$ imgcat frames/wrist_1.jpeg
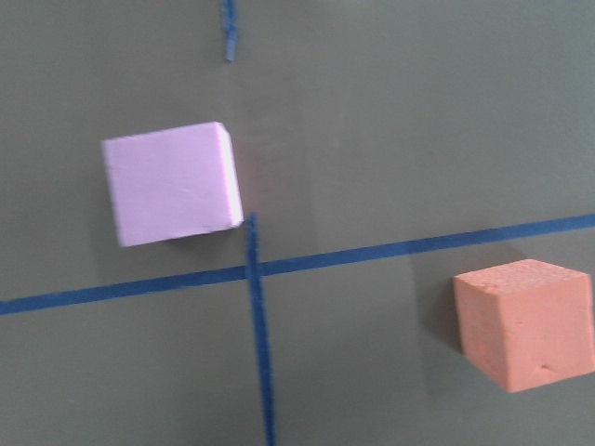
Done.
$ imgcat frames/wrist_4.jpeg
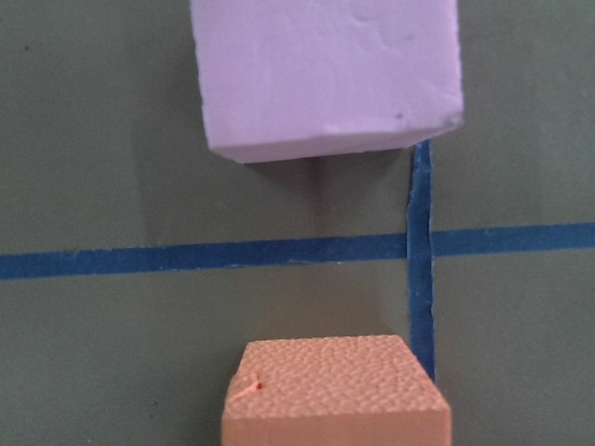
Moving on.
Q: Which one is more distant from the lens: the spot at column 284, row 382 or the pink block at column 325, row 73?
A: the spot at column 284, row 382
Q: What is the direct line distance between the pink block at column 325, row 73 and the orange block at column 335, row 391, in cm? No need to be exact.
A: roughly 8 centimetres
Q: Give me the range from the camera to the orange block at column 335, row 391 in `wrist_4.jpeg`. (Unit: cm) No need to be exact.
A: roughly 12 centimetres
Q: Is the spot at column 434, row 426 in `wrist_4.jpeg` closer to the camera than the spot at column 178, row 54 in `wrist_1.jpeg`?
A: yes
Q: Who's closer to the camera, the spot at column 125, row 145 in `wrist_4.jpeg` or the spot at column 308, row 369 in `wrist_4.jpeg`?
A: the spot at column 308, row 369 in `wrist_4.jpeg`
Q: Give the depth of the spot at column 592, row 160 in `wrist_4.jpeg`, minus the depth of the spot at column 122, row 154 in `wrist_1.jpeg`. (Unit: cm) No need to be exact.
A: -7 centimetres
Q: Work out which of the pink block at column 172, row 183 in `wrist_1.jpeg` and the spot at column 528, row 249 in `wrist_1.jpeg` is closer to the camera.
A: the pink block at column 172, row 183 in `wrist_1.jpeg`
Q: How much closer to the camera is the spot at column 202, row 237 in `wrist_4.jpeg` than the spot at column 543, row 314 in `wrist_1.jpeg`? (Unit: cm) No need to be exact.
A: 9 centimetres
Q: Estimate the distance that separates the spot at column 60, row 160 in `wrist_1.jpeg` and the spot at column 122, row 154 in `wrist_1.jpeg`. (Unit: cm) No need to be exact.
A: roughly 8 centimetres
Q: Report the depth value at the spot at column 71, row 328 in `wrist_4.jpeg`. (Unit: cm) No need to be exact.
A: roughly 17 centimetres
